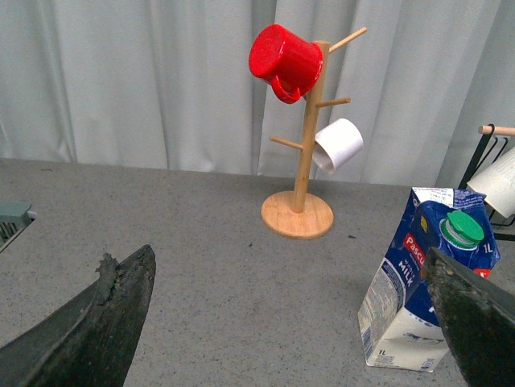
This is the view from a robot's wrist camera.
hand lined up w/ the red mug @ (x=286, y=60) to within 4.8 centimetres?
Yes.
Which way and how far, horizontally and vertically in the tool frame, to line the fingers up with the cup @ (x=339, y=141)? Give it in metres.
Shift 0.12 metres right and 0.10 metres down.
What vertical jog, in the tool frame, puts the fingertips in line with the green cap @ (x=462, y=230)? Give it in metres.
The gripper should go 0.08 metres down.
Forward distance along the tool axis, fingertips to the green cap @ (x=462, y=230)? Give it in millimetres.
Looks like 131 millimetres.
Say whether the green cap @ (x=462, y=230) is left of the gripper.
No.
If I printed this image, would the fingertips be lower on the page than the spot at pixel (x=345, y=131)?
Yes.
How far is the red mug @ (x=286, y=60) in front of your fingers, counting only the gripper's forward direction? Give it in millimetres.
333 millimetres from the fingertips.
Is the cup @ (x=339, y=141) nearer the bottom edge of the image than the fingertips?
No.
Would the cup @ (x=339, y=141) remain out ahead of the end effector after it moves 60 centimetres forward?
No.
